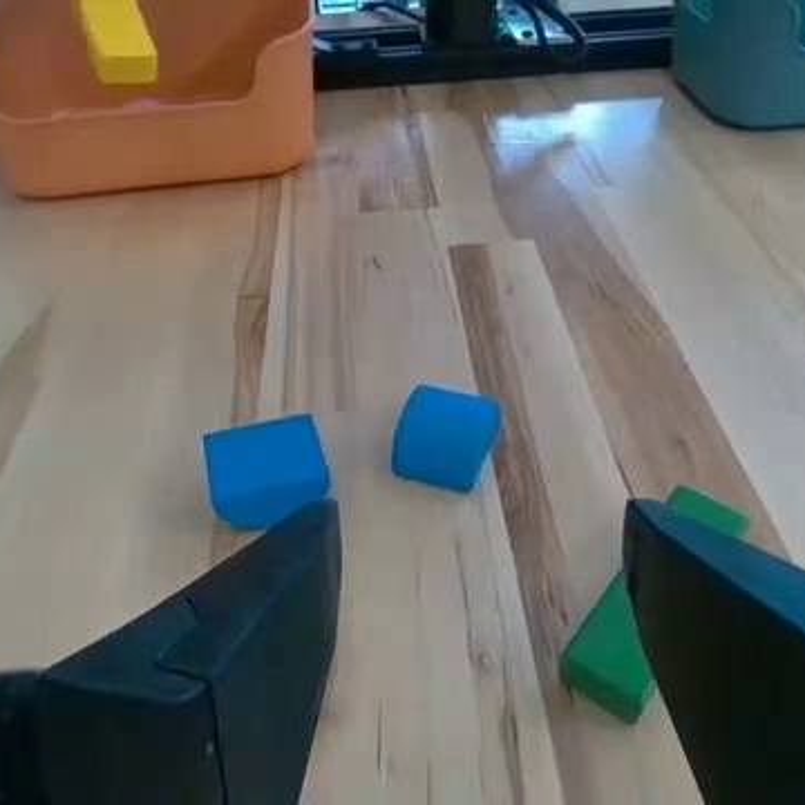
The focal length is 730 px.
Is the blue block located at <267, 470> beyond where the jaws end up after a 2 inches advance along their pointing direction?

yes

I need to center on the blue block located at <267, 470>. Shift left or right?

left

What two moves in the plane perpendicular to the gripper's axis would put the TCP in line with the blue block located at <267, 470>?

left by 2.4 inches and down by 1.9 inches

